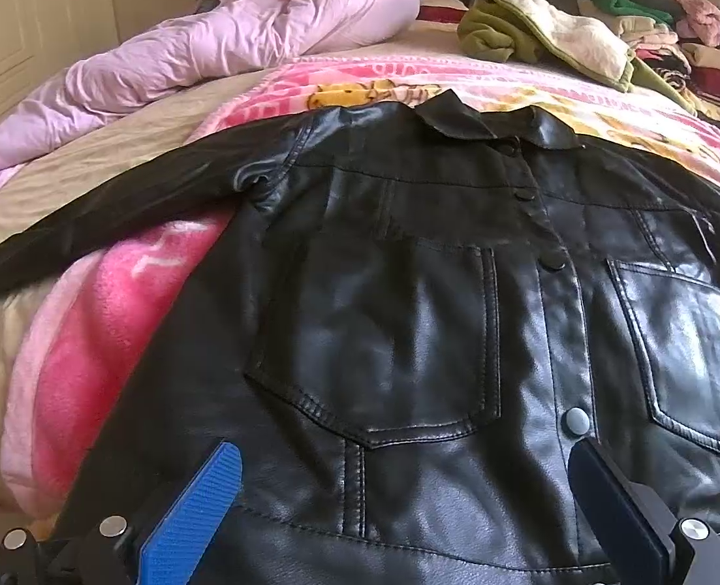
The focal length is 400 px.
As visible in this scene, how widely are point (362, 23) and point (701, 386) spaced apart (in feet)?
3.52

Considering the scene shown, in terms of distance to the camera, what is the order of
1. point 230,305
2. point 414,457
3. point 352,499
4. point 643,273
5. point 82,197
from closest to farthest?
1. point 352,499
2. point 414,457
3. point 230,305
4. point 643,273
5. point 82,197

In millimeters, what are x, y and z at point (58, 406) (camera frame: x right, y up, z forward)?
(-199, -66, 200)

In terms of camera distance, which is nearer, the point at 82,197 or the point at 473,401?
the point at 473,401

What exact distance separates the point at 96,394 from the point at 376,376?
0.18m

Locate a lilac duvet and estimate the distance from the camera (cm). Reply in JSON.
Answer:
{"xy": [220, 48], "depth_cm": 71.9}

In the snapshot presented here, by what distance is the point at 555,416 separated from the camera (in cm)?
18.3

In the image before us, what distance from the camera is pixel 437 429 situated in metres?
0.18

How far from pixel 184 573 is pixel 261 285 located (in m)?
0.18

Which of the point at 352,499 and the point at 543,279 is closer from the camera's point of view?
the point at 352,499

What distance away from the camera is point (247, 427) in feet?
0.54

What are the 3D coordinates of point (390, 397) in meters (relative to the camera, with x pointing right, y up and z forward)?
(0.014, -0.050, 0.187)

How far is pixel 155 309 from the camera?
242mm

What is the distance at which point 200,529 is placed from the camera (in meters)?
0.08

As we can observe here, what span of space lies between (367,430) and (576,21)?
1.30 meters

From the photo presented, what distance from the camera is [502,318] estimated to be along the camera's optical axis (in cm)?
22.2

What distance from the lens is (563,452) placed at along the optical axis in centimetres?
17.0

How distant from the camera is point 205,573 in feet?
0.34

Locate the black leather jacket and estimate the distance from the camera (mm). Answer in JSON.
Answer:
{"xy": [436, 322], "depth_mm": 221}
